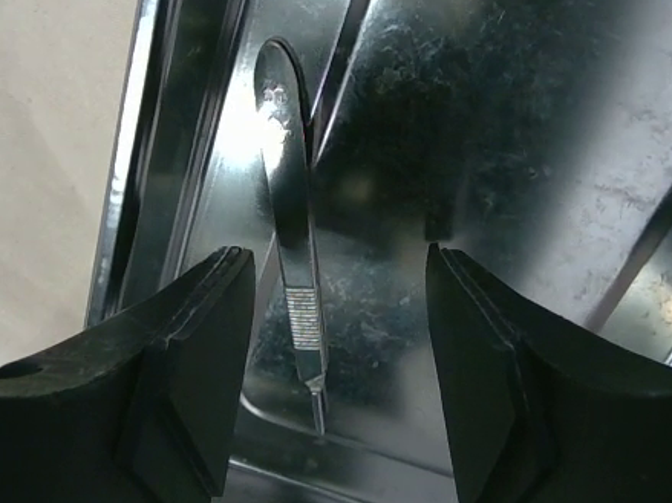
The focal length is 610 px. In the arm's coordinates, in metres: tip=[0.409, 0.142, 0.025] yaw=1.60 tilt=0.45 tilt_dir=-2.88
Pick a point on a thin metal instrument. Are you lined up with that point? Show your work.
Thin metal instrument: pixel (287, 139)
Where the gripper would land: (335, 223)
Gap right in the picture ≈ -0.012 m
Gap up in the picture ≈ 0.023 m
Picture right, in the arm's axes = (cos(yaw), sin(yaw)) = (cos(1.60), sin(1.60)) = (-0.029, 1.000)
Picture up, in the arm's axes = (-sin(yaw), cos(yaw)) = (-1.000, -0.029)
Move = gap right × picture right + gap up × picture up = -0.012 × (-0.029, 1.000) + 0.023 × (-1.000, -0.029) = (-0.023, -0.013) m
New position = tip + move = (0.409, 0.142) + (-0.023, -0.013) = (0.386, 0.129) m
Length of the move = √((-0.023)² + (-0.013)²) = 0.026 m
Lined up (within 0.02 m)? 0.026 ≥ 0.02, so no
